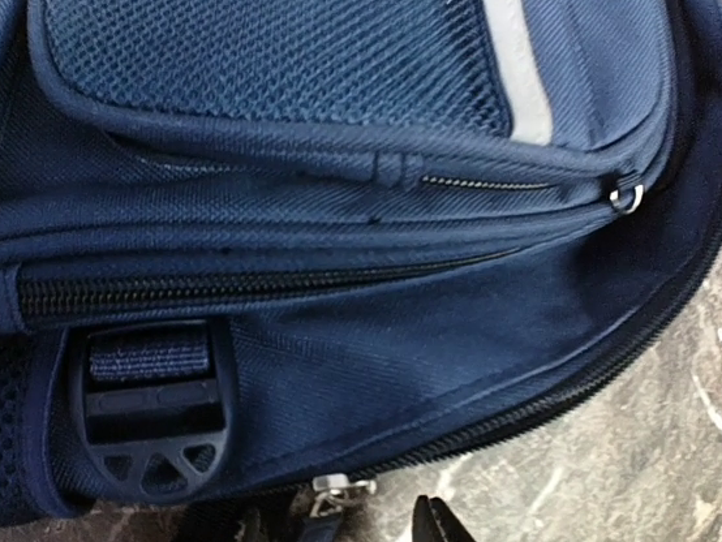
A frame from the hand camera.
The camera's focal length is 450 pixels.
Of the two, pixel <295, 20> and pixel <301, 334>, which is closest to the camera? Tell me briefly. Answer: Closer: pixel <295, 20>
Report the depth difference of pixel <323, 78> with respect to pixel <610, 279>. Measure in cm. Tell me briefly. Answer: Looks like -3.6cm.
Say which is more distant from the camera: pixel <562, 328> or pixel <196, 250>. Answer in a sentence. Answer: Pixel <562, 328> is deeper.
